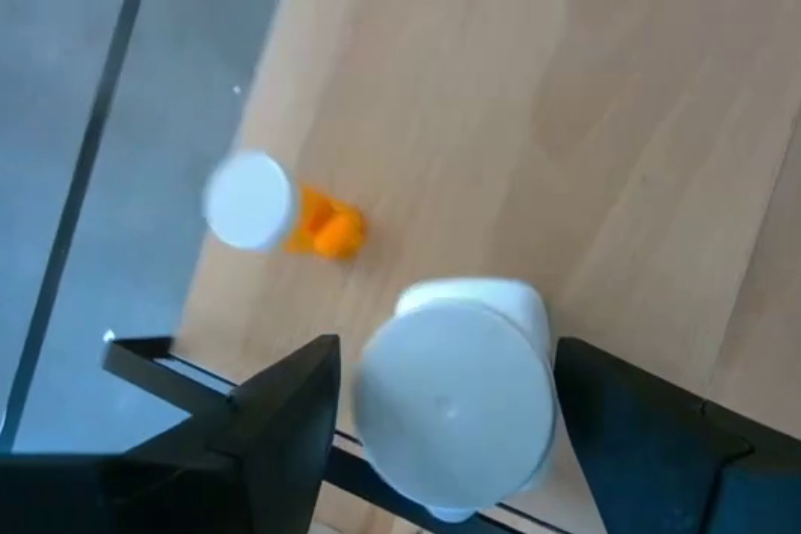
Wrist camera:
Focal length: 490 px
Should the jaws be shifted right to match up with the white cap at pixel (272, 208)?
no
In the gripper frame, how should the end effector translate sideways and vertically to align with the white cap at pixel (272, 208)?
4.8 cm left, 2.7 cm up
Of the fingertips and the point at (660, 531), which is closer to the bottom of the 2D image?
the point at (660, 531)
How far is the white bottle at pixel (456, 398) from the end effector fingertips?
2.1 cm
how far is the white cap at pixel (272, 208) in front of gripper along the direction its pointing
3.3 cm
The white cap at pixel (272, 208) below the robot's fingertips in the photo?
no
